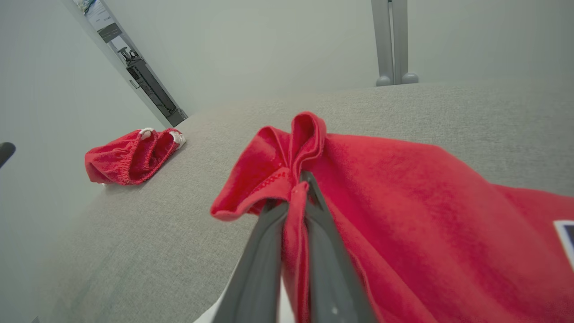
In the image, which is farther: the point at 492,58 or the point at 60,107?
the point at 60,107

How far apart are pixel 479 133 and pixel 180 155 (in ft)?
1.35

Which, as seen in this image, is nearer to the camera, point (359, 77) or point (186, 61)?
point (359, 77)

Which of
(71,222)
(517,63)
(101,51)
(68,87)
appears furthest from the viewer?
(101,51)

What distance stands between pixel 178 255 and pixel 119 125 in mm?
770

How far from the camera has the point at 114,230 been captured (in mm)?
305

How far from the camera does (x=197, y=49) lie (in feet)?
2.71

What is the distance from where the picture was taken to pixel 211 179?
0.29 m

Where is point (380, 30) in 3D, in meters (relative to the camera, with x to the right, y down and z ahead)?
(0.235, -0.323, 0.543)

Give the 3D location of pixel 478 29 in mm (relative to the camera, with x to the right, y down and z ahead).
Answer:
(413, -281, 455)

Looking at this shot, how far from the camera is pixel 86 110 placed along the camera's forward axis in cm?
69.9

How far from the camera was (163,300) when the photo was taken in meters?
0.20

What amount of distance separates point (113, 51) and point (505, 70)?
1.14 metres

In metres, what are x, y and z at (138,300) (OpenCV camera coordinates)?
(-0.143, 0.136, 0.208)

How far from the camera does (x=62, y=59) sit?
2.089ft

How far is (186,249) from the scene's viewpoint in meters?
0.23

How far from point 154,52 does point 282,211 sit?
1136mm

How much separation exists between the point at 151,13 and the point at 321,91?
69.5cm

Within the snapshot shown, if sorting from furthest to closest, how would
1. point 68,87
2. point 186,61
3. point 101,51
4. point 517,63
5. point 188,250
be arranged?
point 186,61 → point 101,51 → point 68,87 → point 517,63 → point 188,250

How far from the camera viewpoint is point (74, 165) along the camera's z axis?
68.5cm

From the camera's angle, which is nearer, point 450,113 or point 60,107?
point 450,113

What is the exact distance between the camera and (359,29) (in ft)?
1.84

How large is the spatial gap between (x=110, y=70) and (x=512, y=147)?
40.10 inches
